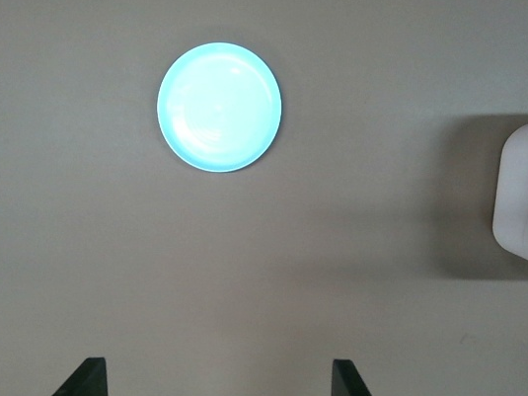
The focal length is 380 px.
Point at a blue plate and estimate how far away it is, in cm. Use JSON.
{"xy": [219, 107], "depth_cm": 58.1}
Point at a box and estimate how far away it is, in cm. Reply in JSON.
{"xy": [526, 202], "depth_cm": 49.9}
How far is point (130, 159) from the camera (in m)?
0.61
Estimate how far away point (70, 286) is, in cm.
65.1
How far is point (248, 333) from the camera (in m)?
0.65
